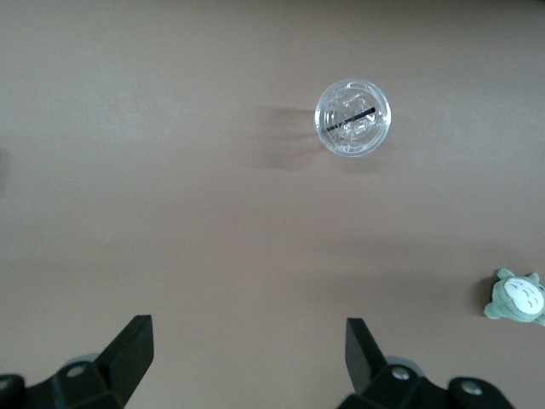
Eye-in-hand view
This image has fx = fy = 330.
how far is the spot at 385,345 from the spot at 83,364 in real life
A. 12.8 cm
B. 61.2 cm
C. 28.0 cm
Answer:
B.
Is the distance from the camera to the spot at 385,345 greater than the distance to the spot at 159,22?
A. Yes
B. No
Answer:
A.
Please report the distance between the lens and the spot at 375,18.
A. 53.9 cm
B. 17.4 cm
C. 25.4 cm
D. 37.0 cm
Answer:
A.
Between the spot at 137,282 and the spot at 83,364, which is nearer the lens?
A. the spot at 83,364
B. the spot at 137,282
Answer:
A.
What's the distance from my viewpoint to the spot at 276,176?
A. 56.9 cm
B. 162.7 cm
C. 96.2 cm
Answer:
A.
